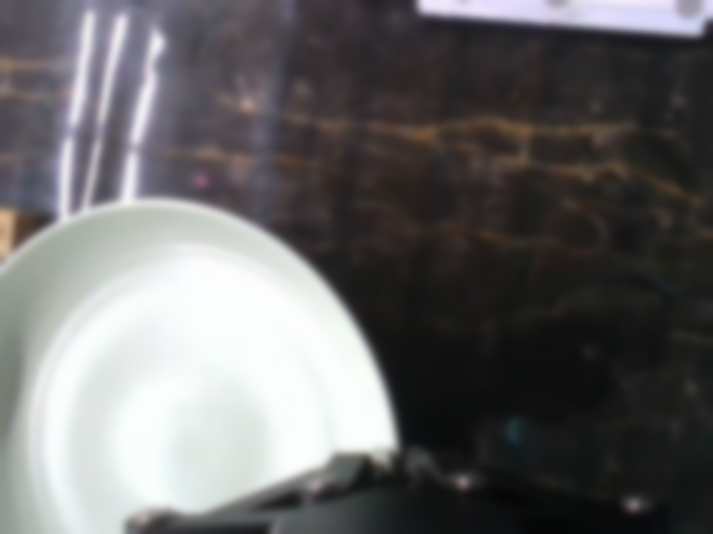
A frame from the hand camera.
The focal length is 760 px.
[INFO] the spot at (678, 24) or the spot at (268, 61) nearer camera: the spot at (678, 24)
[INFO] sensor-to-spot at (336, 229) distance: 332mm
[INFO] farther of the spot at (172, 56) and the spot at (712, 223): the spot at (172, 56)
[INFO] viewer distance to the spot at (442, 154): 316mm
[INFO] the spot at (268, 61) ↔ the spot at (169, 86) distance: 50mm
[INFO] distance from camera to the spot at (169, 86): 356mm
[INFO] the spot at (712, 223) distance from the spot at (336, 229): 153mm
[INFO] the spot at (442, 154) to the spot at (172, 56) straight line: 135mm
